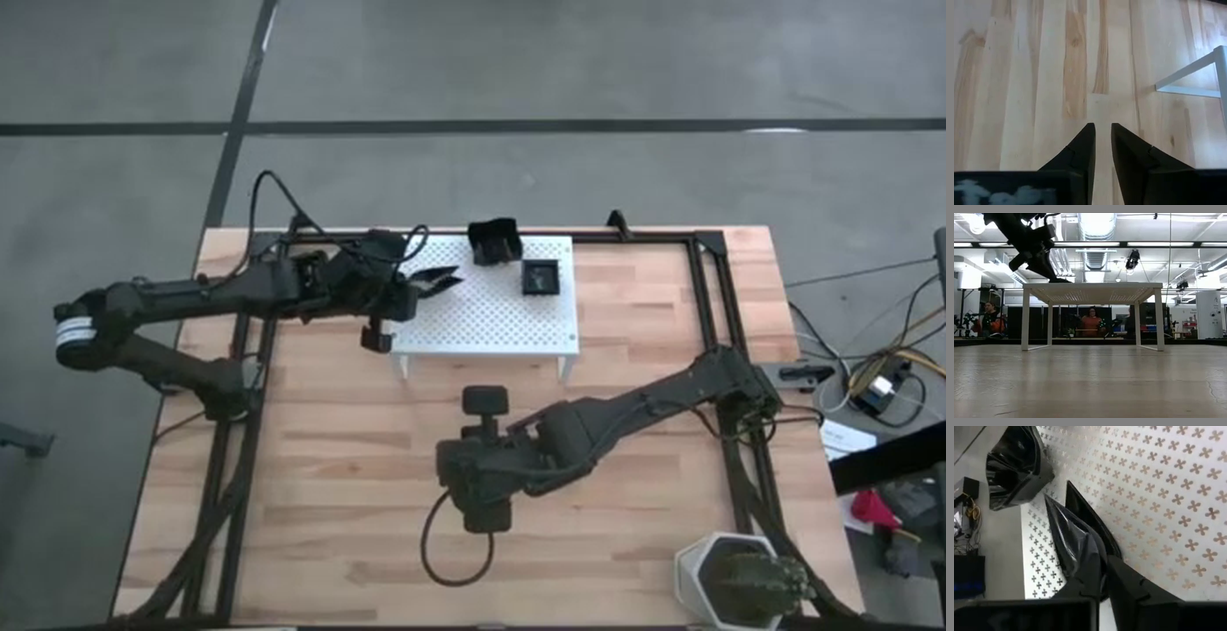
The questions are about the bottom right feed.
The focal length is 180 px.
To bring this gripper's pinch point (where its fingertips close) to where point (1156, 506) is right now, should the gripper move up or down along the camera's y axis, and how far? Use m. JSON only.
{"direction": "up", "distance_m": 0.036}

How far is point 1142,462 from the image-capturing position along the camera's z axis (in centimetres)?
14.6

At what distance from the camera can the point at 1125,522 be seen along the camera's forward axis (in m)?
0.15

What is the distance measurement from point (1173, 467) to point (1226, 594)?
0.283 feet

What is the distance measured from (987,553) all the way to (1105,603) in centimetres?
247.6

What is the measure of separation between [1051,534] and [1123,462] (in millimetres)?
103

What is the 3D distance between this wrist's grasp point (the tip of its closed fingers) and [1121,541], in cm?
4.2

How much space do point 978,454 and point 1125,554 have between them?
136.47 inches

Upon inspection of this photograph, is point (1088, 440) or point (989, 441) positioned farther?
point (989, 441)

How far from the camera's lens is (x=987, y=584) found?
214.2 centimetres

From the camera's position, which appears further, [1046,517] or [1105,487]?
[1046,517]

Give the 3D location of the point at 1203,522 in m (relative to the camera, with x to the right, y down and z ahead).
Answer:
(0.071, -0.004, 0.115)

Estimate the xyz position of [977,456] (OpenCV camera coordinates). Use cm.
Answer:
(-179.2, -113.6, 286.8)

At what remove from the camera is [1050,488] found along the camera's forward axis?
0.688 ft

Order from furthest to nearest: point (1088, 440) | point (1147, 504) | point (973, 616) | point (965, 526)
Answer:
1. point (965, 526)
2. point (1088, 440)
3. point (1147, 504)
4. point (973, 616)

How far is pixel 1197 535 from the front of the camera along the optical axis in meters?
0.12

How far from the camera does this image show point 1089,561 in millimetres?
93

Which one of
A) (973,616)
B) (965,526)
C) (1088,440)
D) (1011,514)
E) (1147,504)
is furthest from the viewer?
(965,526)

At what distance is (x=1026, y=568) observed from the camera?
0.701 feet

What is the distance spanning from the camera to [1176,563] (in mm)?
121

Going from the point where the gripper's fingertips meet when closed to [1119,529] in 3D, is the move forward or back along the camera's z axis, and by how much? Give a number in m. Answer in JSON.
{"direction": "forward", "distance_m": 0.041}

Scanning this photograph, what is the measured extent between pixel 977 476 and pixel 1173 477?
10.752 ft

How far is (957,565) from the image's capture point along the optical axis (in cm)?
203.0

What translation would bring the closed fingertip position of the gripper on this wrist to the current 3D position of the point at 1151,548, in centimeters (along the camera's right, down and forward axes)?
(3.5, -0.6, 2.2)

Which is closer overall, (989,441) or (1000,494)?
(1000,494)

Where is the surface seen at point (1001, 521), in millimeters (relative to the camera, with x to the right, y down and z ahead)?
(-1053, -83, 2158)

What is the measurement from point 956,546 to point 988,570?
889 mm
